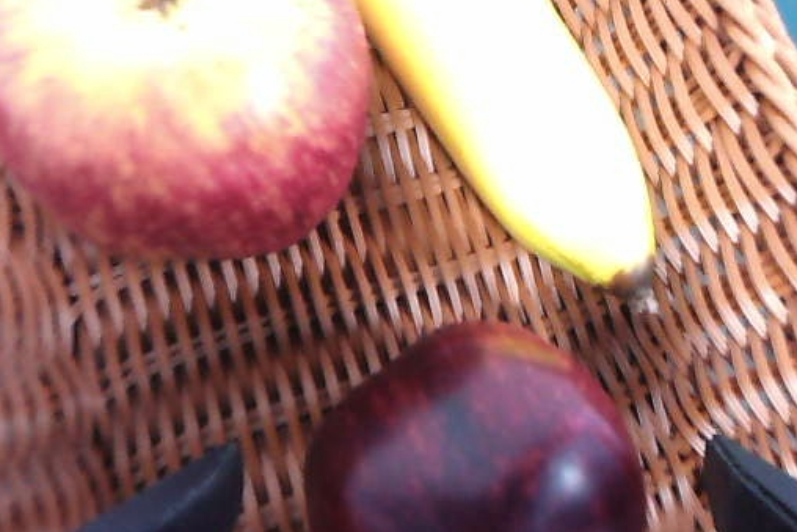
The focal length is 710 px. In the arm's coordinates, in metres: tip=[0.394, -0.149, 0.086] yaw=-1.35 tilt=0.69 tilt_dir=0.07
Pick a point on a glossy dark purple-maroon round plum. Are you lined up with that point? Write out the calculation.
Glossy dark purple-maroon round plum: at (476, 493)
Spot straight below the gripper: (482, 459)
Offset right in the image ≈ -0.003 m
Offset up in the image ≈ -0.005 m
Image right, in the arm's axes = (cos(yaw), sin(yaw)) = (cos(-1.35), sin(-1.35)) = (0.219, -0.976)
Image up, in the arm's axes = (-sin(yaw), cos(yaw)) = (0.976, 0.219)
Move = offset right * image right + offset up * image up = -0.003 * (0.219, -0.976) + (-0.005) * (0.976, 0.219) = (-0.006, 0.002) m
New position = tip + move = (0.394, -0.149) + (-0.006, 0.002) = (0.388, -0.147) m
Distance to move = sqrt((-0.006)^2 + 0.002^2) = 0.006 m
Lined up (within 0.02 m)? 0.006 < 0.02, so yes
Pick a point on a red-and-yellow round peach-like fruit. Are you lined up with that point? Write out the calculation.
Red-and-yellow round peach-like fruit: at (163, 76)
Spot straight below the gripper: (482, 459)
Offset right in the image ≈ -0.053 m
Offset up in the image ≈ 0.057 m
Image right, in the arm's axes = (cos(yaw), sin(yaw)) = (cos(-1.35), sin(-1.35)) = (0.219, -0.976)
Image up, in the arm's axes = (-sin(yaw), cos(yaw)) = (0.976, 0.219)
Move = offset right * image right + offset up * image up = -0.053 * (0.219, -0.976) + 0.057 * (0.976, 0.219) = (0.044, 0.064) m
New position = tip + move = (0.394, -0.149) + (0.044, 0.064) = (0.438, -0.085) m
Distance to move = sqrt(0.044^2 + 0.064^2) = 0.078 m
Lined up (within 0.02 m)? 0.078 >= 0.02, so no
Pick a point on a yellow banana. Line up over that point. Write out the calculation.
Yellow banana: at (488, 99)
Spot straight below the gripper: (482, 459)
Offset right in the image ≈ 0.003 m
Offset up in the image ≈ 0.075 m
Image right, in the arm's axes = (cos(yaw), sin(yaw)) = (cos(-1.35), sin(-1.35)) = (0.219, -0.976)
Image up, in the arm's axes = (-sin(yaw), cos(yaw)) = (0.976, 0.219)
Move = offset right * image right + offset up * image up = 0.003 * (0.219, -0.976) + 0.075 * (0.976, 0.219) = (0.074, 0.013) m
New position = tip + move = (0.394, -0.149) + (0.074, 0.013) = (0.468, -0.136) m
Distance to move = sqrt(0.074^2 + 0.013^2) = 0.075 m
Lined up to begin with (within 0.02 m)? 0.075 >= 0.02, so no
